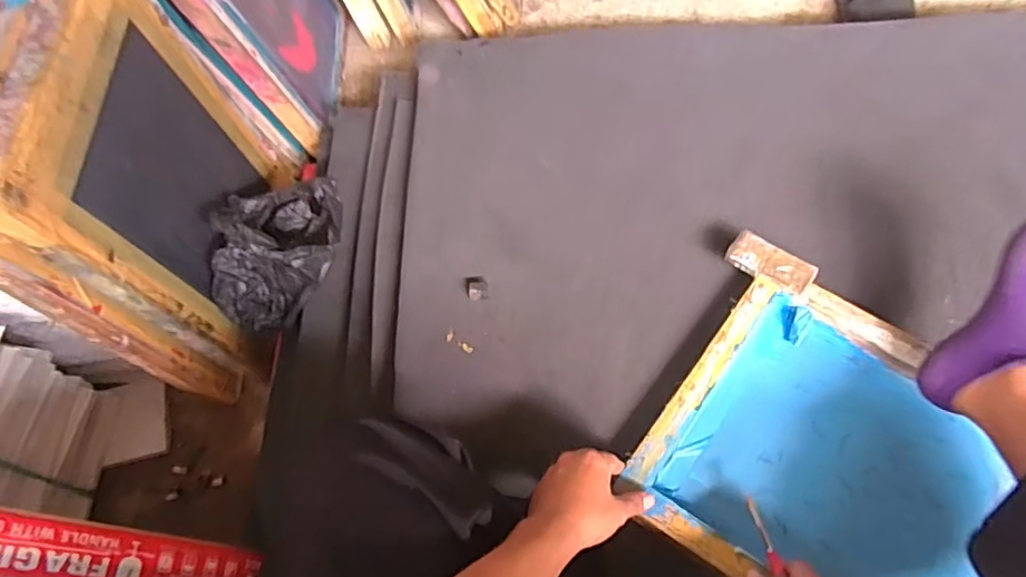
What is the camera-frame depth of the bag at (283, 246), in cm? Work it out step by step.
Edges: (274, 189), (274, 335)
Real size across the line of sight: about 18.9 cm
Apparent size = 335 - 189 = 146 px
Focal length: about 640 px
Depth = focal length * real size / apparent size = 640 * 18.9 / 146 = 82.8 cm
